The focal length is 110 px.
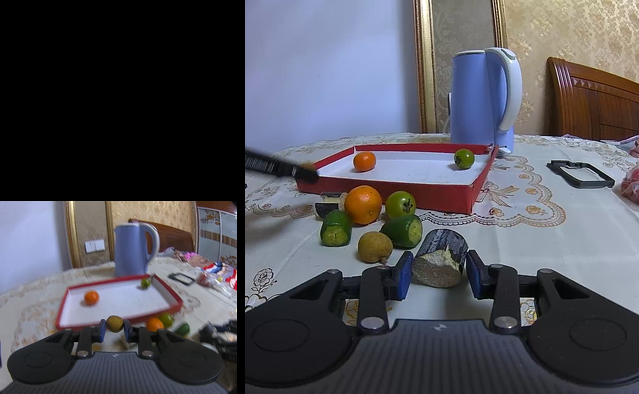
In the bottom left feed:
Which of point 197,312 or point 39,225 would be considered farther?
point 39,225

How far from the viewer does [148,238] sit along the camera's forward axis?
1.077 m

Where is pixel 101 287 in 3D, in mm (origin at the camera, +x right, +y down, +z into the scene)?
(-48, -27, 382)

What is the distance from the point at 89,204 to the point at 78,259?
1.624 ft

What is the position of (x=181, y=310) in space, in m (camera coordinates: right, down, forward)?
(0.185, 0.045, 0.270)

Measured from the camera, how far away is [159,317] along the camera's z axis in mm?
232

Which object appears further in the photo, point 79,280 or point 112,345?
point 79,280

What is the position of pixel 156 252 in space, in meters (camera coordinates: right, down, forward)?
(0.162, -0.167, 0.392)

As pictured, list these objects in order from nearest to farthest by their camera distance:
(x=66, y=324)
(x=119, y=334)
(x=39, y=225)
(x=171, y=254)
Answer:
(x=119, y=334)
(x=66, y=324)
(x=39, y=225)
(x=171, y=254)

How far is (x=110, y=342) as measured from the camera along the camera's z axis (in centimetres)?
20.9

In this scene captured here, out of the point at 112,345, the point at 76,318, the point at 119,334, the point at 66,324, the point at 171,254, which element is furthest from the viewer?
the point at 171,254

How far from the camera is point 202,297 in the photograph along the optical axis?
0.311 meters

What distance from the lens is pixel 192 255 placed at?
4.275ft

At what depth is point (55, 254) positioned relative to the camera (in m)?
0.796

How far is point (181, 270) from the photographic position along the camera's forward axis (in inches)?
21.61

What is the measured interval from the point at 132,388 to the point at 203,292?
46.4 centimetres

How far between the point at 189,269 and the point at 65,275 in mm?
728

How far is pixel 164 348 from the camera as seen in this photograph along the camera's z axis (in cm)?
6.4

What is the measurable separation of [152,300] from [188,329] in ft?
0.490

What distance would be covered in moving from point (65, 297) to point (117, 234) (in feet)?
1.043

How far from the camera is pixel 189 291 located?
1.144 feet

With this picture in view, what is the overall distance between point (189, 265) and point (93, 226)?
2.633 ft

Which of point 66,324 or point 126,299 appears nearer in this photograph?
point 66,324
